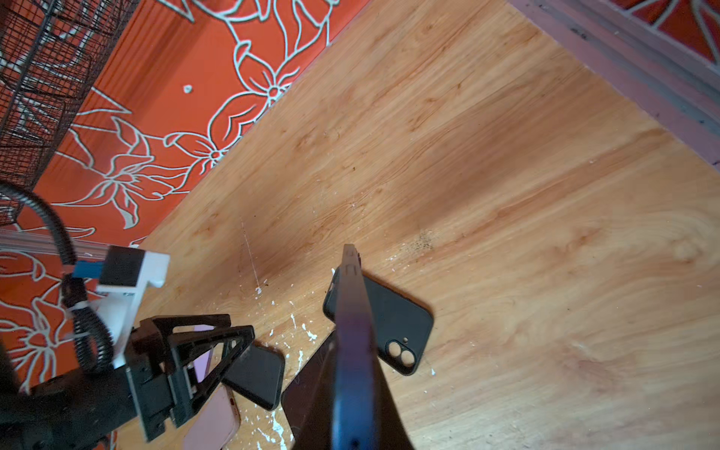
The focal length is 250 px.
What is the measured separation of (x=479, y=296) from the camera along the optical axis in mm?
272

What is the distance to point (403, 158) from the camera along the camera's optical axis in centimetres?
36.3

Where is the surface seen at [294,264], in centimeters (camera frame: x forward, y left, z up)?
(42.9, 9.7, -7.4)

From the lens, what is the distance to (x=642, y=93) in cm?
24.3

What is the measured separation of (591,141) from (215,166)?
72.6 cm

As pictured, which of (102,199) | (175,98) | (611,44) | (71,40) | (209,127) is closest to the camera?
(611,44)

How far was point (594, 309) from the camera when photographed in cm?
22.2

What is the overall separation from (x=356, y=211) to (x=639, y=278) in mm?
299

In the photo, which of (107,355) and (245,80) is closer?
(107,355)

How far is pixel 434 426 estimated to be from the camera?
266mm

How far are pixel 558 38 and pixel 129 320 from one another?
0.513m

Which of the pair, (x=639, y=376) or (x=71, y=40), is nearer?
(x=639, y=376)

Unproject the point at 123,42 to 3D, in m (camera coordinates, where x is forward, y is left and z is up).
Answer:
(0.440, 0.399, 0.287)

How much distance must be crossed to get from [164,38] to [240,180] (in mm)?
269

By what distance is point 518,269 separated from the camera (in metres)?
0.259

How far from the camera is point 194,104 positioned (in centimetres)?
56.1

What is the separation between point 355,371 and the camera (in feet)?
0.212

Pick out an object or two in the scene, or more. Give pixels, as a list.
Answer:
- dark slim phone (307,387)
